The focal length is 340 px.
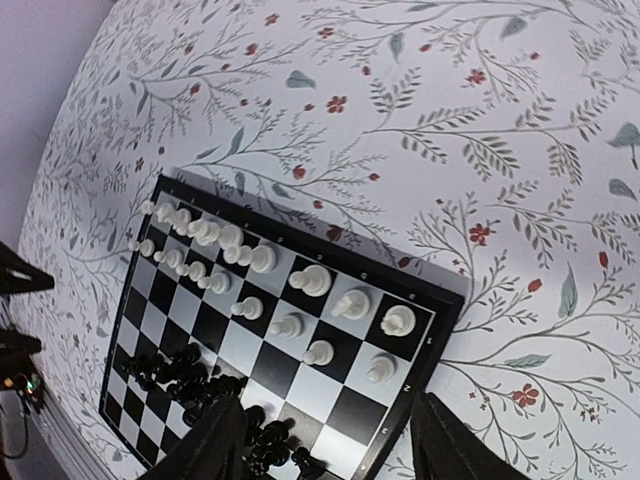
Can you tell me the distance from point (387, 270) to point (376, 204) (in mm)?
49

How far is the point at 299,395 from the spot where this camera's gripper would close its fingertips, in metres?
0.127

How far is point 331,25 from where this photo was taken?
265 mm

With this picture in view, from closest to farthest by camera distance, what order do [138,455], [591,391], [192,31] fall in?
[591,391], [138,455], [192,31]

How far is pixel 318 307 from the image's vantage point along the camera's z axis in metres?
0.212

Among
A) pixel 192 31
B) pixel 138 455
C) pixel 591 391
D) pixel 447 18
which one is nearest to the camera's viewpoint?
pixel 591 391

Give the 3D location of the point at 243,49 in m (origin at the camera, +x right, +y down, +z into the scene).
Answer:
(-0.079, -0.190, 0.303)

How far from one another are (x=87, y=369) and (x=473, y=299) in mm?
434

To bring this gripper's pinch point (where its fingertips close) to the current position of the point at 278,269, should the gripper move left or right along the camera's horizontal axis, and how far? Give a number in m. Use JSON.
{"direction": "left", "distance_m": 0.030}

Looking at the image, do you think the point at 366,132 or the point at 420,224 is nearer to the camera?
the point at 420,224

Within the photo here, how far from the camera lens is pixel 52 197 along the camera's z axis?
44.6cm

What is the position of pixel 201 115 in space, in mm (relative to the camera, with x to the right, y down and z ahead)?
(-119, -121, 309)

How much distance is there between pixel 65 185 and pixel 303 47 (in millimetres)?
423

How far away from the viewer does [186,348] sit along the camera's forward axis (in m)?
0.245

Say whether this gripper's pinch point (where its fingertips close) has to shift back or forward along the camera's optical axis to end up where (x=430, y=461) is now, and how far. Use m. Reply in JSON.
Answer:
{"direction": "back", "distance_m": 0.028}

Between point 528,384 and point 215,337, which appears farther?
point 215,337

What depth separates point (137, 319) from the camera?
0.924 ft

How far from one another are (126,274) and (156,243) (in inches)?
2.17

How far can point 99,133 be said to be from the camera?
0.400 meters

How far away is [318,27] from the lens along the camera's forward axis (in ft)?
0.885

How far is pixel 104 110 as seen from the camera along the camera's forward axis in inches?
16.02

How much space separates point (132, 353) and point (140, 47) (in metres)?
0.417

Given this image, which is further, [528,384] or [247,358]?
[247,358]

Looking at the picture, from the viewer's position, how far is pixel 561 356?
0.533 ft

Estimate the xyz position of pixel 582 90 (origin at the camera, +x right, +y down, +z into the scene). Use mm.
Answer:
(182, -103, 175)

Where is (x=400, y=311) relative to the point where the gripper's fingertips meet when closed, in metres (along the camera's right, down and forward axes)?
(0.043, -0.011, 0.094)

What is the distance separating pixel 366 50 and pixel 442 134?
9.9 cm
